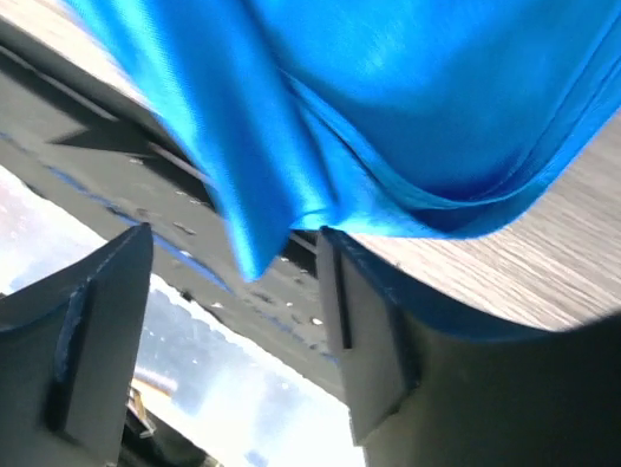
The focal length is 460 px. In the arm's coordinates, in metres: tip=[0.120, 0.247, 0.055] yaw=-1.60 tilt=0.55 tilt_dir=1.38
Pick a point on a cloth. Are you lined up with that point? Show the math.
Cloth: at (389, 67)
Going straight down, the gripper lands at: (264, 201)
Error right in the picture ≈ 0.026 m
Error up in the picture ≈ 0.050 m
Picture right, in the arm's axes = (cos(yaw), sin(yaw)) = (cos(-1.60), sin(-1.60)) = (-0.029, -1.000)
Picture up, in the arm's axes = (-sin(yaw), cos(yaw)) = (1.000, -0.029)
Move = error right · picture right + error up · picture up = 0.026 · (-0.029, -1.000) + 0.050 · (1.000, -0.029) = (0.049, -0.027) m
New position = tip + move = (0.120, 0.247) + (0.049, -0.027) = (0.169, 0.220) m
Distance to move = √(0.049² + (-0.027)²) = 0.056 m
Lined up (within 0.02 m)? 0.056 ≥ 0.02, so no
